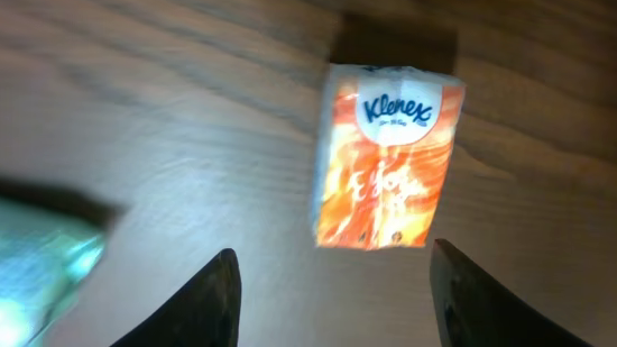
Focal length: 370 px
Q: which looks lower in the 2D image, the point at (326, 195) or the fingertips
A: the fingertips
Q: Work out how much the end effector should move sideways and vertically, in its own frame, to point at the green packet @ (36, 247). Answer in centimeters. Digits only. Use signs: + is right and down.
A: -11.4, 2.5
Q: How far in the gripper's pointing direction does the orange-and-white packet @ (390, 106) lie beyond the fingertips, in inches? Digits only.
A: 2.2
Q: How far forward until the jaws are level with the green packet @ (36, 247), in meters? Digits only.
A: 0.039
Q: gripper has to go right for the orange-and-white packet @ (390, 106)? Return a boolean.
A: true
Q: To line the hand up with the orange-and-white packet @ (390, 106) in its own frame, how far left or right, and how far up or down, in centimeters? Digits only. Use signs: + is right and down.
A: 2.3, -2.8
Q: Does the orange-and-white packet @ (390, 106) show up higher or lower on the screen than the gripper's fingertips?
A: higher
